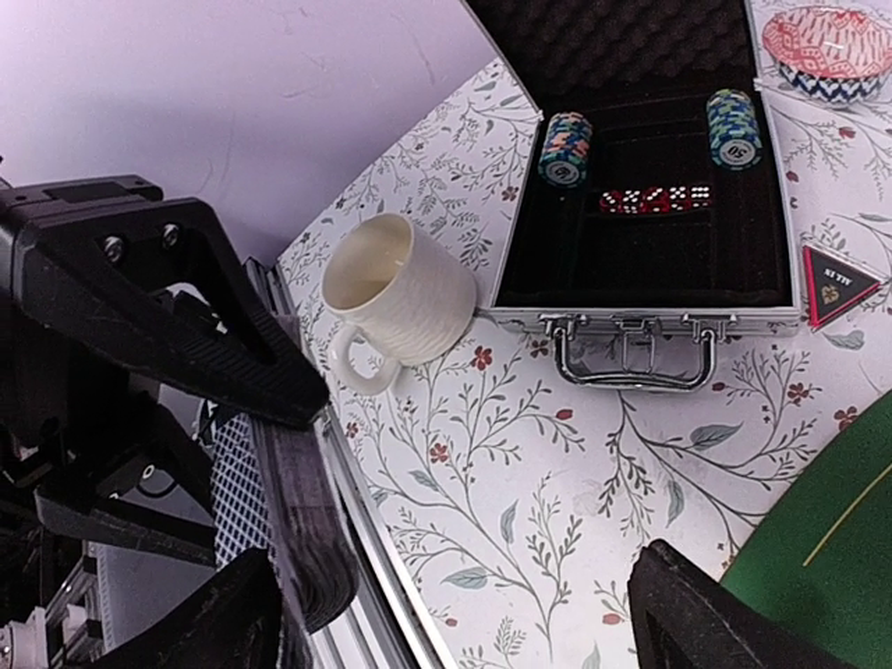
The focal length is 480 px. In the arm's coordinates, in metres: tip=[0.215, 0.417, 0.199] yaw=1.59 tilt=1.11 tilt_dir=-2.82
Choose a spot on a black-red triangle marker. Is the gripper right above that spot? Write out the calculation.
Black-red triangle marker: at (838, 286)
Going straight down, the gripper lands at: (627, 581)
Error right in the image: about 0.173 m
Error up in the image: about 0.138 m
Image right, in the arm's axes = (cos(yaw), sin(yaw)) = (cos(1.59), sin(1.59)) = (-0.019, 1.000)
Image up, in the arm's axes = (-sin(yaw), cos(yaw)) = (-1.000, -0.019)
Move = error right * image right + error up * image up = 0.173 * (-0.019, 1.000) + 0.138 * (-1.000, -0.019) = (-0.141, 0.170) m
Goal = tip + move = (0.215, 0.417) + (-0.141, 0.170) = (0.074, 0.587) m
Length of the move = sqrt((-0.141)^2 + 0.170^2) = 0.221 m
Lined up (within 0.02 m)? 0.221 >= 0.02, so no
